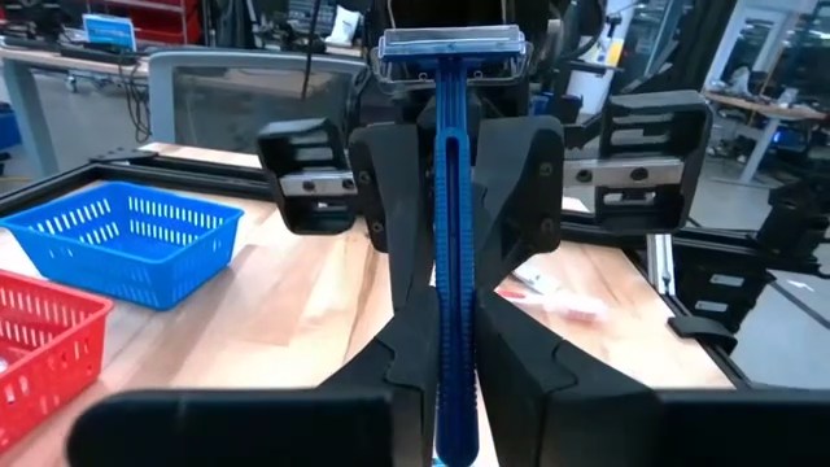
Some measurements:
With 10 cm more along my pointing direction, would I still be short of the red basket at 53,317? Yep.
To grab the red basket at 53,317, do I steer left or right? My answer: left.
